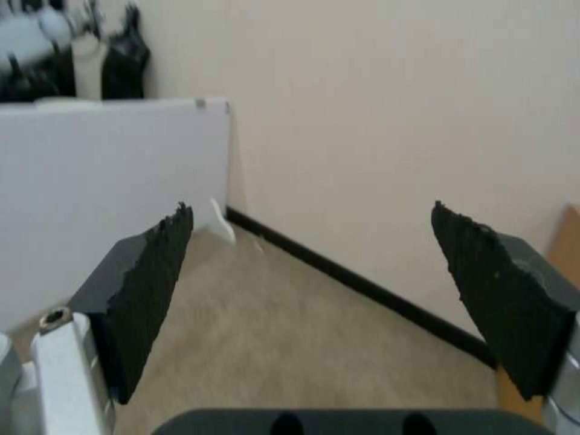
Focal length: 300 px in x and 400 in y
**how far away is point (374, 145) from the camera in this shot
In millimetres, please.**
It's about 968 mm away.

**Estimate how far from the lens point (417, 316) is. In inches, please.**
Close to 39.8 in.

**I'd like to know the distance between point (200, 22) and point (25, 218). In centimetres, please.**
Around 84.7 cm.

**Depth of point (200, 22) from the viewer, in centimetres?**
Point (200, 22) sits about 122.2 cm away.

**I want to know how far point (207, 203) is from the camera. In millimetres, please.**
Roughly 1237 mm from the viewpoint.

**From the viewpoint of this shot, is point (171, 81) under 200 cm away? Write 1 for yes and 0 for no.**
1

